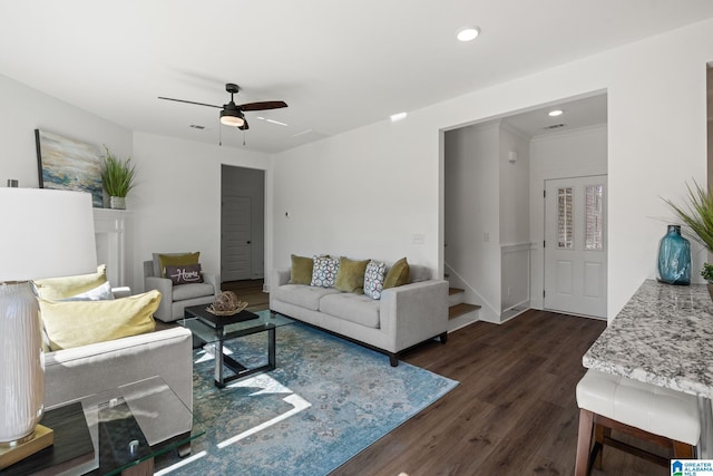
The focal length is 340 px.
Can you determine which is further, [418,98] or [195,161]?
[195,161]

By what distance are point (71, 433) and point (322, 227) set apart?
445 cm

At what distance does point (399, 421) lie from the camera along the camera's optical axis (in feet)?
7.30

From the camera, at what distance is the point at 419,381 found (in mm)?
2803

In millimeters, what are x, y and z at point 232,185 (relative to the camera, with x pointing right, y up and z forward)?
(-2881, 1214, 7906)

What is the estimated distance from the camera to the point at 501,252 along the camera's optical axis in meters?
4.54

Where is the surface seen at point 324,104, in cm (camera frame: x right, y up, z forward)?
(-36, 152, 389)

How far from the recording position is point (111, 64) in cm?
295

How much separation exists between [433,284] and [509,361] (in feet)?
3.25

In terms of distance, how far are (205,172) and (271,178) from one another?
1.24 metres

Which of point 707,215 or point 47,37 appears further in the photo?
point 47,37

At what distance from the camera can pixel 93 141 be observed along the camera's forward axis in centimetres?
430

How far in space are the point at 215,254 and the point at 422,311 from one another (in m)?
3.99

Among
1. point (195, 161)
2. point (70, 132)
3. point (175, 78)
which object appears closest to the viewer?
point (175, 78)

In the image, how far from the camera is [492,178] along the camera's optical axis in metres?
4.58

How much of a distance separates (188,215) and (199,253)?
66 cm

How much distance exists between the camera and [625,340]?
117 cm

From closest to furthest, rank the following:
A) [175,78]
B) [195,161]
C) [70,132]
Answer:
[175,78]
[70,132]
[195,161]

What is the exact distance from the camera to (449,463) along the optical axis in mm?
1849

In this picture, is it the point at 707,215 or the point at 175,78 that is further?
the point at 175,78

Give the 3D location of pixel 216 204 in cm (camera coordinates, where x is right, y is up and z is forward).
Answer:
(-239, 57, 583)

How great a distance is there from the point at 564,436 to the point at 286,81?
140 inches

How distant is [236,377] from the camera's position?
2.79 m
